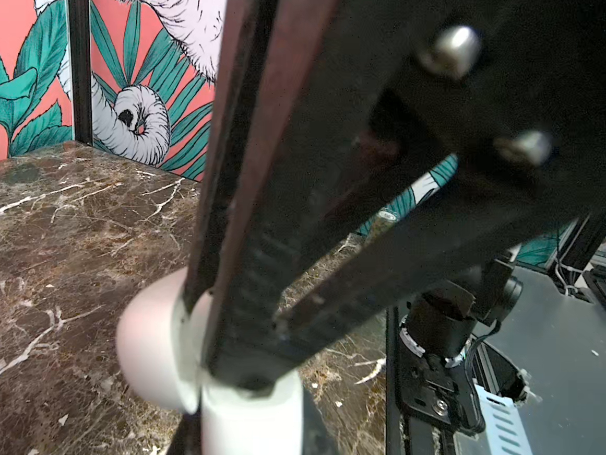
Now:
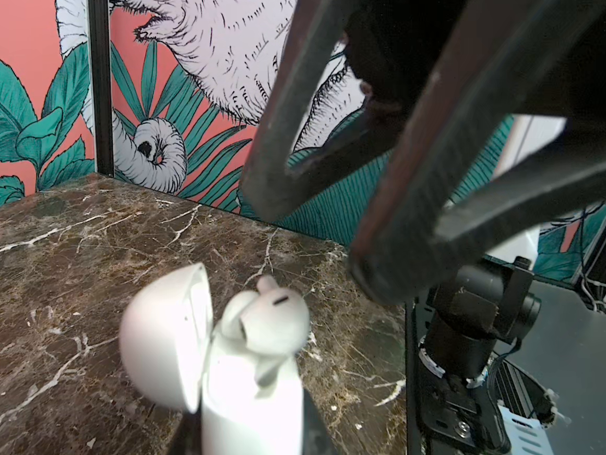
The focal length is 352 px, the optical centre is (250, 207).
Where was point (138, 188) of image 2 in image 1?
[118, 159]
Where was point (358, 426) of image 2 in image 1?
[339, 403]
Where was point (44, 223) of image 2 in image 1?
[15, 190]
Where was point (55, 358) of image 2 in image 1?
[25, 331]
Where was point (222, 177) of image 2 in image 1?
[206, 151]
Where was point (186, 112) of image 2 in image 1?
[170, 80]
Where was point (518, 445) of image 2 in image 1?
[492, 422]
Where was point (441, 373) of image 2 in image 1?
[421, 352]
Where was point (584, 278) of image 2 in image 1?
[558, 263]
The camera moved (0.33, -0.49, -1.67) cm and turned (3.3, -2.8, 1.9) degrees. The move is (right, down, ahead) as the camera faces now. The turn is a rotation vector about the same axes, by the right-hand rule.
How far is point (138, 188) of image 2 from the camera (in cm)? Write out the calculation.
In image 1: (118, 159)
Lens distortion: small
With the camera's turn undone = (118, 159) rotated by (-3.3, 2.8, -1.9) degrees = (137, 184)
Disparity in y = 184 - 188 = -4 px, too small to triangulate
Estimated depth ≈ 78.6 cm
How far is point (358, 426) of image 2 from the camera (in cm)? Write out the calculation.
In image 1: (339, 403)
Lens distortion: small, but non-square pixels can throw off triangulation
Estimated depth ≈ 34.1 cm
